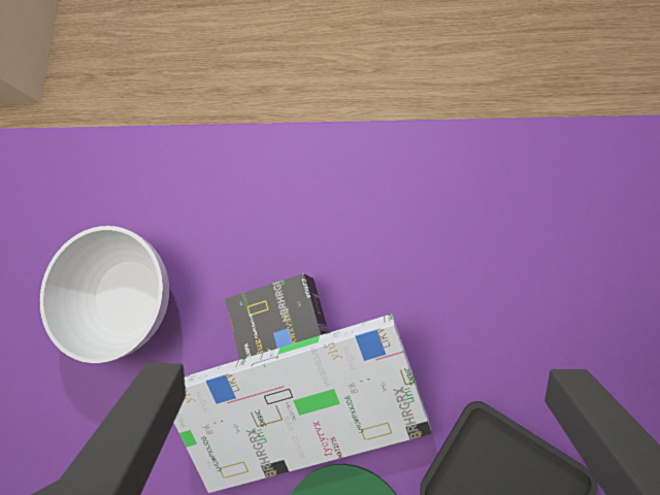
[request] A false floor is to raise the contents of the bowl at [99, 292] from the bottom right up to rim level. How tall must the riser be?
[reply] 3.6 cm
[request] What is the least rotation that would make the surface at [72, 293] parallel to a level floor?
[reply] 55 deg
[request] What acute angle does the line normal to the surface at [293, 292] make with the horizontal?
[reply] 90 deg
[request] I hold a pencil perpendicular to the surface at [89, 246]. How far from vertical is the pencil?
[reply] 67 deg
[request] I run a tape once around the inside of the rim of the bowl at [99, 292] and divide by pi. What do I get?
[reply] 9.9 cm
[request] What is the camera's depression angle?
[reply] 75 deg
